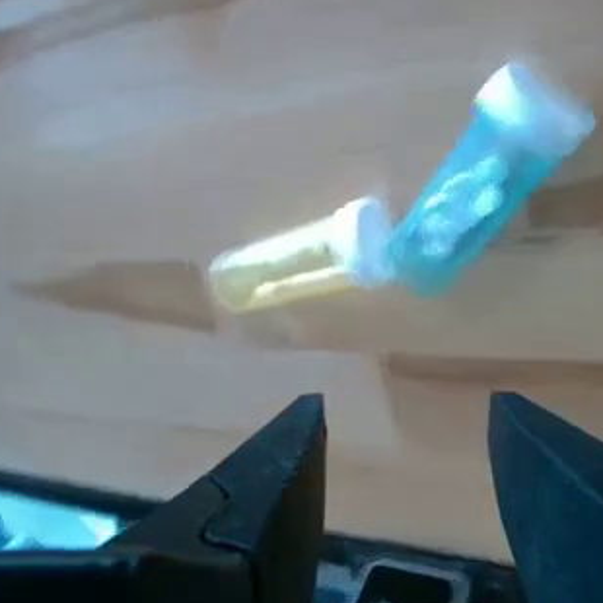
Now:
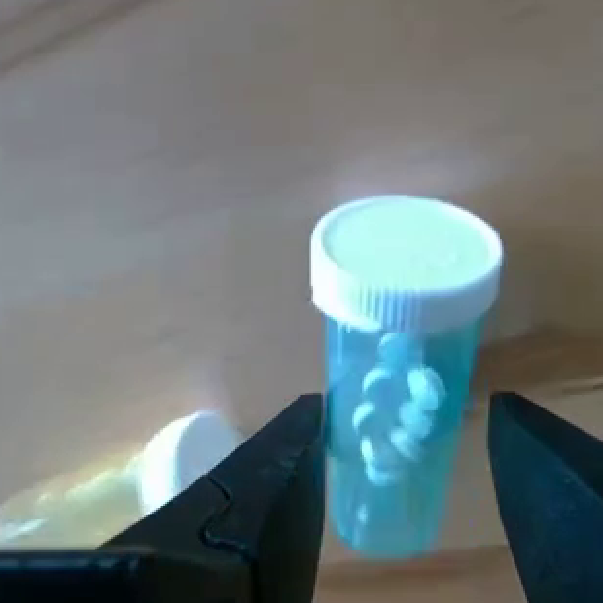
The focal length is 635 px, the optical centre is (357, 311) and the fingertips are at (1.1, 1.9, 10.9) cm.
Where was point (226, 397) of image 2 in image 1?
[387, 191]
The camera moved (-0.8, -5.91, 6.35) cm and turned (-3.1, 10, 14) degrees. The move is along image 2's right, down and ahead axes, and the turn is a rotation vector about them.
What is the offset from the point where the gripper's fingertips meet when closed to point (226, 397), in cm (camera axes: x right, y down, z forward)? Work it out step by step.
Match in image 1: (387, 191)
Lens distortion: small
Without the rotation = (387, 191) rotated by (3.1, -10, -14) degrees = (241, 164)
Disparity in y = 164 - 397 = -233 px
Pixels from centre = 164 - 311 = -147 px
Depth = (focal length * move down - pixels from centre * move ahead) / disparity = (635 * (-5.91) - (-147) * 6.35) / (-233) = (-3752.85 - (-933.45)) / (-233) = -2819.4 / (-233) = 12.1 cm
Right of the camera = (x - centre x) * depth / focal length = (226 - 357) * 12.1 / 635 = -2.5 cm
Down from the camera = (y - centre y) * depth / focal length = (397 - 311) * 12.1 / 635 = 1.6 cm
Offset = (right, down, depth) - fingertips = (-2.5, 1.6, 12.1) - (1.1, 1.9, 10.9) = (-3.6, -0.3, 1.2) cm
Between the fingers? maybe
